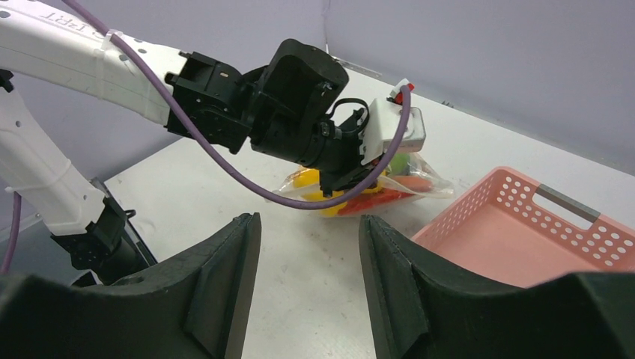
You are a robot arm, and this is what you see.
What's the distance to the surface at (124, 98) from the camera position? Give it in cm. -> Looks like 31 cm.
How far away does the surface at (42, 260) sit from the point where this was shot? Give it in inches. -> Estimated at 23 in.
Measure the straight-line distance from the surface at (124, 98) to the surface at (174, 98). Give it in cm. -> About 5 cm.
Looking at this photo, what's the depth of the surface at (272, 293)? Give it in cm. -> It's roughly 50 cm from the lens.
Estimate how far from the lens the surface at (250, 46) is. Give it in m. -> 0.85 m, roughly.
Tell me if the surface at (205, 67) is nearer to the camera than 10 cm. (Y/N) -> N
